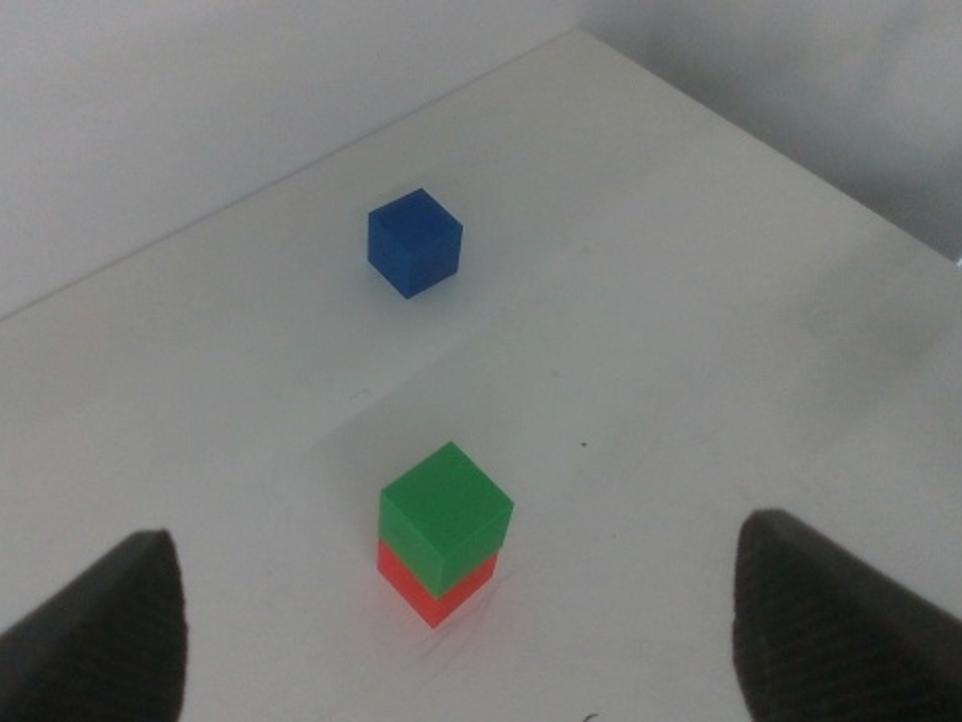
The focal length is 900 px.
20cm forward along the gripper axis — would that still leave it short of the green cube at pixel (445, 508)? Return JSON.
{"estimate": true}
